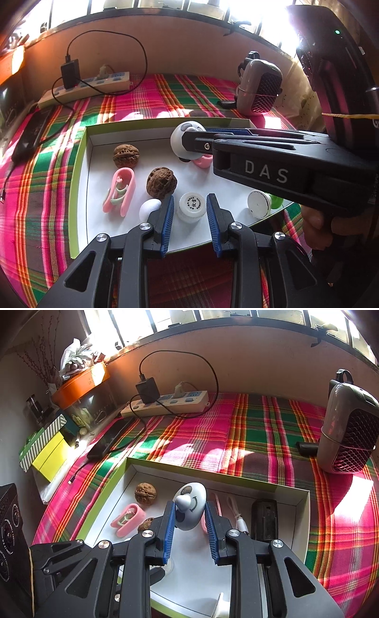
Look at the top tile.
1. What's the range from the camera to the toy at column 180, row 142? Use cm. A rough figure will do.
15 centimeters
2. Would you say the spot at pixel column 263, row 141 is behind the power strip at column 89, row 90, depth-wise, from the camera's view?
No
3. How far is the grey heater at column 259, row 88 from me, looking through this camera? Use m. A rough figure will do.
0.24 meters
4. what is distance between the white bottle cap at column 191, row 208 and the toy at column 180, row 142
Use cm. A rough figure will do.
7 centimeters
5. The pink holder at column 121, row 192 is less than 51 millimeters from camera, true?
No
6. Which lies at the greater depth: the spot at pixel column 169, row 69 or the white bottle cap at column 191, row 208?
The spot at pixel column 169, row 69
